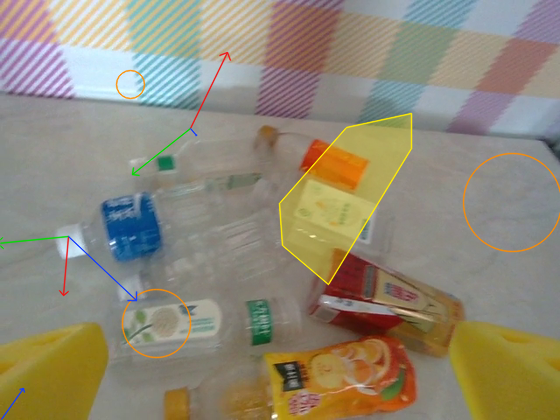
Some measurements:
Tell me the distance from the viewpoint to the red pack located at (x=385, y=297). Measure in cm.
around 31.5cm
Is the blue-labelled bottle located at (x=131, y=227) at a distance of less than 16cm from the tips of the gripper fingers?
no
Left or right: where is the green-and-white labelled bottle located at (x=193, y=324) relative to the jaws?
left
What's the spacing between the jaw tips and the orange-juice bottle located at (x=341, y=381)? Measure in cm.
around 21.0cm
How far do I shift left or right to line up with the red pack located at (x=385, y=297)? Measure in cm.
right 10.1cm
